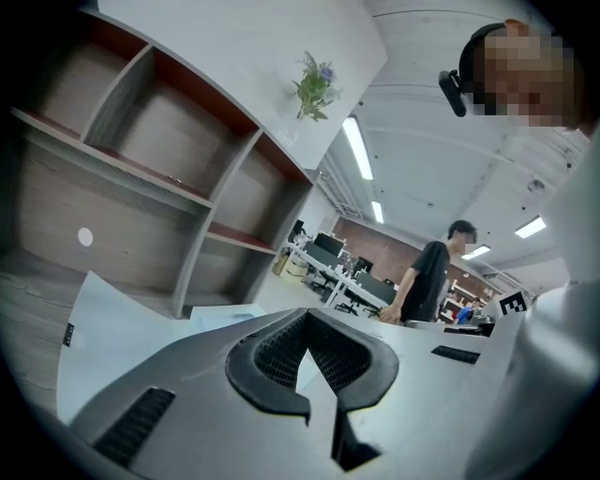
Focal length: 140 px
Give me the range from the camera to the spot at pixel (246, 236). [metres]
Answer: Roughly 0.46 metres from the viewpoint.
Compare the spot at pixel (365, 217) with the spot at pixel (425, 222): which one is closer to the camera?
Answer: Closer: the spot at pixel (425, 222)
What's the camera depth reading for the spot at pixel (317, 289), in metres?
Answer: Depth: 3.48 metres.
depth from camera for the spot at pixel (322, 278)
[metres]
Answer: Estimated at 4.02 metres.
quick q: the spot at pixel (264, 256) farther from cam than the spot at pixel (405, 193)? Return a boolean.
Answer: false
